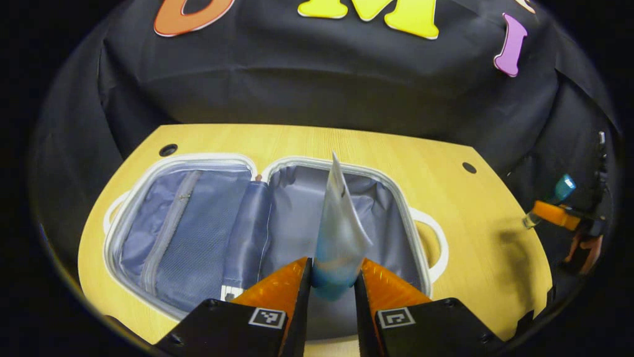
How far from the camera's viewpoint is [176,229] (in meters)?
0.208

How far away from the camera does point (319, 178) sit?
31.2cm

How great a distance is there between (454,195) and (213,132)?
0.622 meters

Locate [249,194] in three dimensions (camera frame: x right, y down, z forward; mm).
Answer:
(-87, 23, 242)

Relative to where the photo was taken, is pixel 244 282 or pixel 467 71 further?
pixel 467 71

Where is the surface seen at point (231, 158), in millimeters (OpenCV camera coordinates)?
(-139, -36, 298)

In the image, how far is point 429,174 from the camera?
409 mm

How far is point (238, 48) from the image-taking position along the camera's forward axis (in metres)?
0.333

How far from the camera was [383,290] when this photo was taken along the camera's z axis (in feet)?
0.291

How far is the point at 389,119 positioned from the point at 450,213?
0.322 metres

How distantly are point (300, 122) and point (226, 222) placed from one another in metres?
0.363

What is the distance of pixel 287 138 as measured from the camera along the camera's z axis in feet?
1.522

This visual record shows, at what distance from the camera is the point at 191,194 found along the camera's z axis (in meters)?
0.256

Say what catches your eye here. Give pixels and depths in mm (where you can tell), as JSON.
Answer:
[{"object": "tube", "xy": [337, 229]}, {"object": "table", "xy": [486, 222], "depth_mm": 303}, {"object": "suitcase", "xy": [262, 229], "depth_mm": 218}]

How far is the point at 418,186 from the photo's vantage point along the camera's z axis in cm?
37.6

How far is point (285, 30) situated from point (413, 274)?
0.541 m

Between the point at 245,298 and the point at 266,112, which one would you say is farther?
the point at 266,112

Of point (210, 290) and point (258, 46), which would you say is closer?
point (210, 290)
